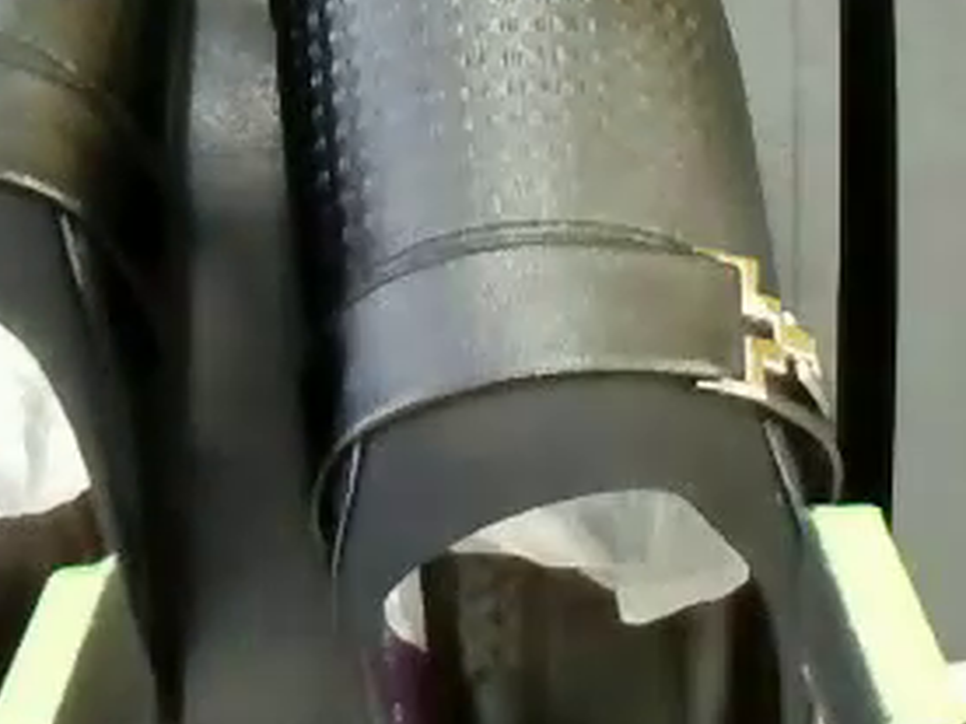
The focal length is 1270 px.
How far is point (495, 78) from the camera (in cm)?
19.6
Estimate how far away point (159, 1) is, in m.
0.218
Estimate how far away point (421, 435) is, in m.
0.172
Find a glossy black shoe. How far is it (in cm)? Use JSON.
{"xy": [526, 197], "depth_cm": 18.7}
